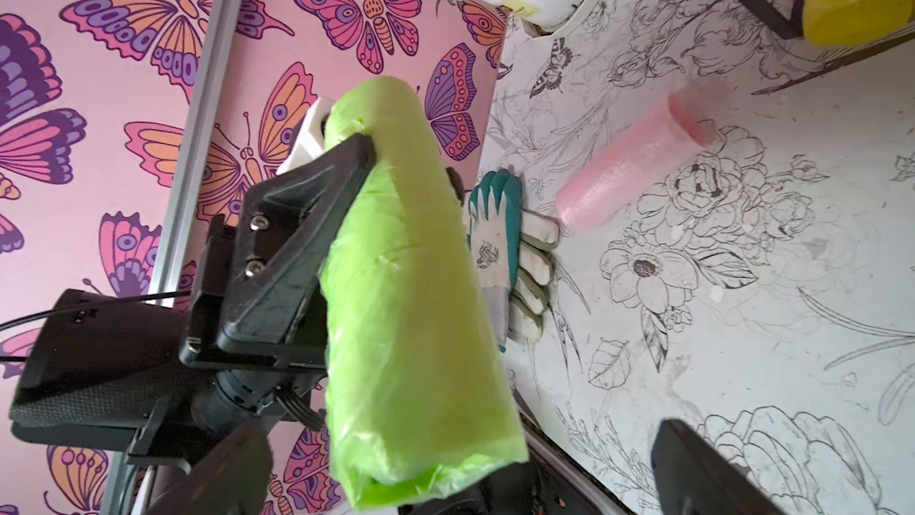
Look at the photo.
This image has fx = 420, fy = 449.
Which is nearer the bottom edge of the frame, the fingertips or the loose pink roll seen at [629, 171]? the fingertips
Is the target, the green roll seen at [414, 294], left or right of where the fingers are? left
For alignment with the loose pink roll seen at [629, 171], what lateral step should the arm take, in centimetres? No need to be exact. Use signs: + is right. +15
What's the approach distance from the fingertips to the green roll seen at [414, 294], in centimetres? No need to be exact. 4
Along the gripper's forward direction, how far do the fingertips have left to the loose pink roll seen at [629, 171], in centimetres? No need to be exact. 28
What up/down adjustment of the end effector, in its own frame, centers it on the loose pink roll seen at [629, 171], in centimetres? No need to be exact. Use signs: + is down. +5
